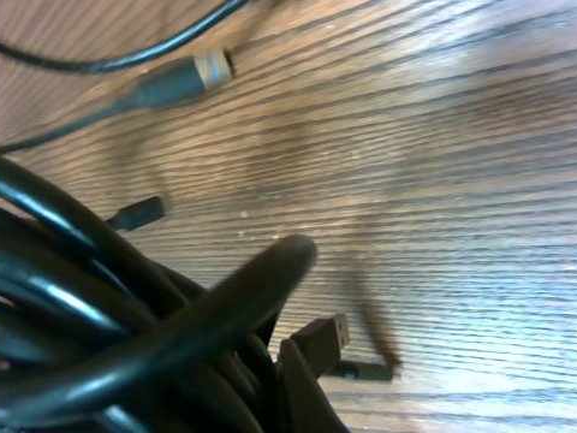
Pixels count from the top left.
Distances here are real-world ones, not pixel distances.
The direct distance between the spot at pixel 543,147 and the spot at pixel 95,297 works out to 12.9cm.
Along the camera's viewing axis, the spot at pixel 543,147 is 12.1cm out.
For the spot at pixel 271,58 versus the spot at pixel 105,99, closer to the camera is the spot at pixel 271,58.
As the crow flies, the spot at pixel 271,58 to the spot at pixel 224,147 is 4.6cm.
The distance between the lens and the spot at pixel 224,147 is 17.9cm.
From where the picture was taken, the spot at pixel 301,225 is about 17.2cm away.
